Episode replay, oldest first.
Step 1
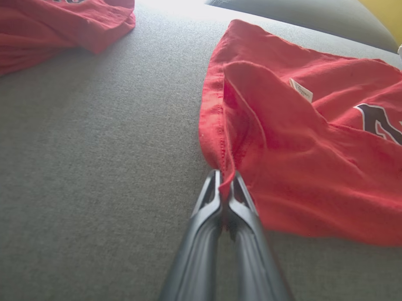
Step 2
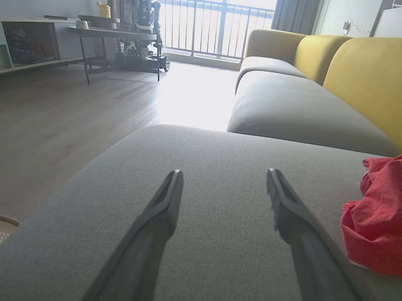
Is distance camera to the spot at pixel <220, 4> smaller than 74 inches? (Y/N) N
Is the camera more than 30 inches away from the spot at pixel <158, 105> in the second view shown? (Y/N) Y
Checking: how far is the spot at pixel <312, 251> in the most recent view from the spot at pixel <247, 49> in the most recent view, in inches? Estimated: 111.5 inches.
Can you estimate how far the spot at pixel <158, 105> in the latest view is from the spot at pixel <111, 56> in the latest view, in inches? Best guess: 61.2 inches.
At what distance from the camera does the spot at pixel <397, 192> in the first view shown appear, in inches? Around 5.2 inches.
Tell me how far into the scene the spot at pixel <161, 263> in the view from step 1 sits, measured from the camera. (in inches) About 4.3 inches from the camera.
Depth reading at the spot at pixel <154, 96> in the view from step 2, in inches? 73.5 inches from the camera.
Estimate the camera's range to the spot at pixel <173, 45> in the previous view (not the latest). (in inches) Looks like 8.6 inches.
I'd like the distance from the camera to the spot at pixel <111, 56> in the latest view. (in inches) Depth: 107.0 inches.
